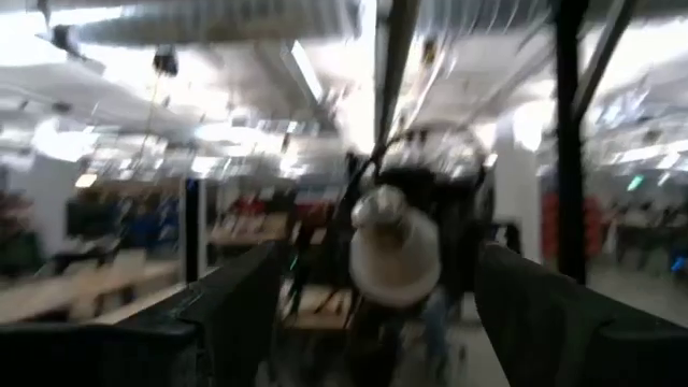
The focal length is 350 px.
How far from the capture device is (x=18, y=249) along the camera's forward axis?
130.14 inches

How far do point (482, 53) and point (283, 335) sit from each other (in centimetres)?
322.9

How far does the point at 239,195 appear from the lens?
18.076 feet

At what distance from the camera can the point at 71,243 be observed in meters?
3.699

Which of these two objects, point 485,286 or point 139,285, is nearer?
point 485,286

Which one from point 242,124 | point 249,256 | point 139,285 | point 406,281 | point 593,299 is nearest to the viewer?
point 593,299

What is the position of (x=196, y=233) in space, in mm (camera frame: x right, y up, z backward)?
(-1214, -302, -2811)

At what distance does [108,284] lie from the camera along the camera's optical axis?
301.0 cm

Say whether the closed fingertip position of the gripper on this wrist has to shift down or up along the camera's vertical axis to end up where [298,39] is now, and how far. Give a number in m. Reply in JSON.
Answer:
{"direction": "up", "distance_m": 1.209}

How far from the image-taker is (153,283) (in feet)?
10.697

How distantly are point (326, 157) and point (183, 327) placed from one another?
5.402 meters

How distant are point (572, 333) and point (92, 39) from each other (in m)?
3.584

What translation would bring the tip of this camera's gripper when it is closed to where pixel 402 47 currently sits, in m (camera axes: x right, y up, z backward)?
(0.313, 0.871, -1.882)

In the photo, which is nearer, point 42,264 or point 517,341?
point 517,341

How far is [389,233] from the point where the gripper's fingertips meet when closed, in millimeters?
170

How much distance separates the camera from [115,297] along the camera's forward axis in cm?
292.8

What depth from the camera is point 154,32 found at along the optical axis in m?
2.643

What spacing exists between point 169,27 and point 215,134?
2833mm

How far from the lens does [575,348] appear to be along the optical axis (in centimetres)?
6.2

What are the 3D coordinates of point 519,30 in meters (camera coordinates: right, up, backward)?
(1.270, 1.214, -2.527)

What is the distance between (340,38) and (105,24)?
177.6cm

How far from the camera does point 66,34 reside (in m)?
2.719

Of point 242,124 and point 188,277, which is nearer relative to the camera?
point 188,277

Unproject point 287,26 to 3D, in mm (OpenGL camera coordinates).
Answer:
(-431, 1251, -2549)

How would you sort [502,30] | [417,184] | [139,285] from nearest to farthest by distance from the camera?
[417,184]
[502,30]
[139,285]

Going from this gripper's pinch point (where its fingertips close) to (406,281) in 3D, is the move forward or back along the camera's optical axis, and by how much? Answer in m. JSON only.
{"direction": "forward", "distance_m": 0.162}

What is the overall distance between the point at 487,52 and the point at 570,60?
3304mm
